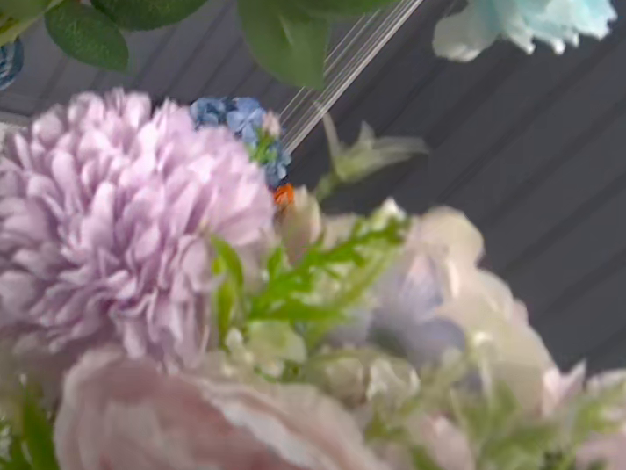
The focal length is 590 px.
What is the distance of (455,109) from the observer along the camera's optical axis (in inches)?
33.93

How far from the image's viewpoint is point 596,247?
2.572 ft

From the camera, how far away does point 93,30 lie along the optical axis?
21.6 centimetres

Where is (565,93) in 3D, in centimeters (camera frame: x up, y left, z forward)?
(15.4, -26.7, 79.9)

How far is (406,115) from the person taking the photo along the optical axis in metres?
0.894

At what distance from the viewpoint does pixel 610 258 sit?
2.556ft

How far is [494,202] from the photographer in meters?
0.836

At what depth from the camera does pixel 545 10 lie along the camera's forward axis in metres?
0.168

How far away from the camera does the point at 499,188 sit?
83.3 cm

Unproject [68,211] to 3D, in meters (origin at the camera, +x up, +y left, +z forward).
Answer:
(0.004, 0.040, 0.093)

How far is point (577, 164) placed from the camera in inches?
31.26
